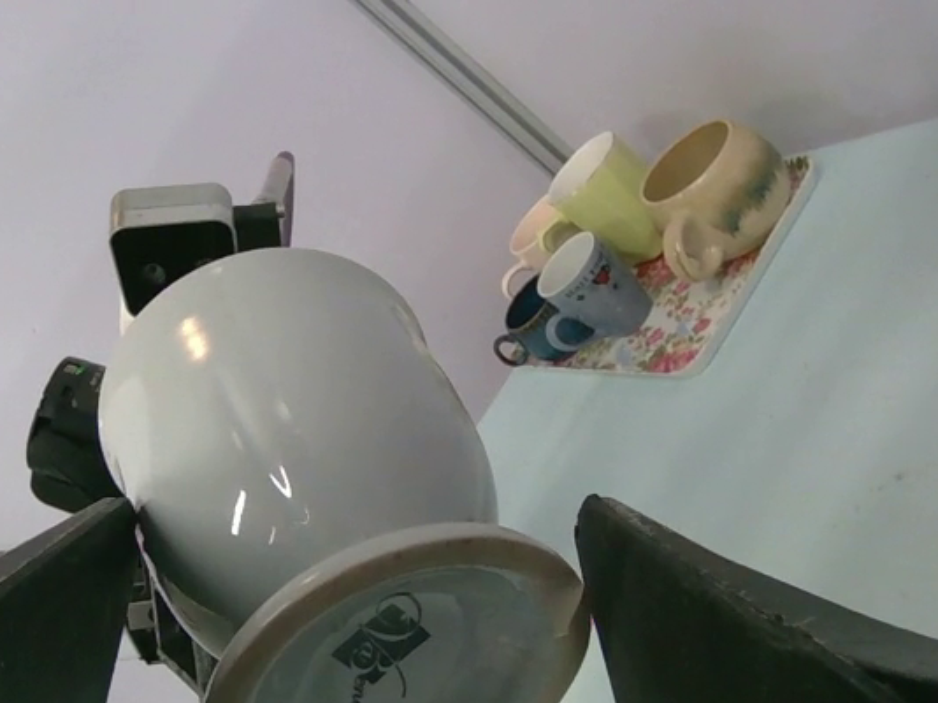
### How far off are the gripper fingertips from the black logo?
a) 0.021 meters
b) 0.033 meters
c) 0.008 meters
d) 0.013 meters
b)

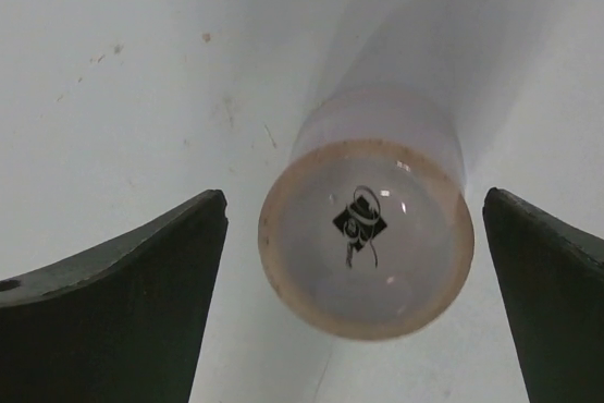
### How far off are the gripper fingertips from the white cup?
a) 0.024 meters
b) 0.012 meters
b)

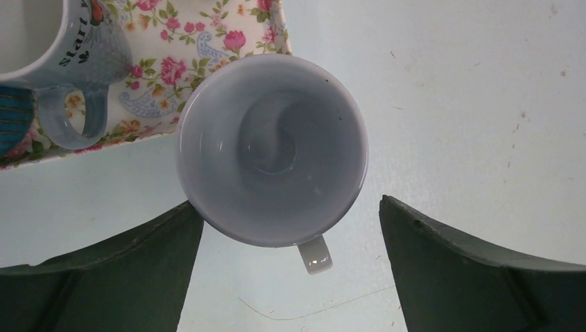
### How far off are the gripper fingertips from the tray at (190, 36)?
a) 0.268 meters
b) 0.149 meters
b)

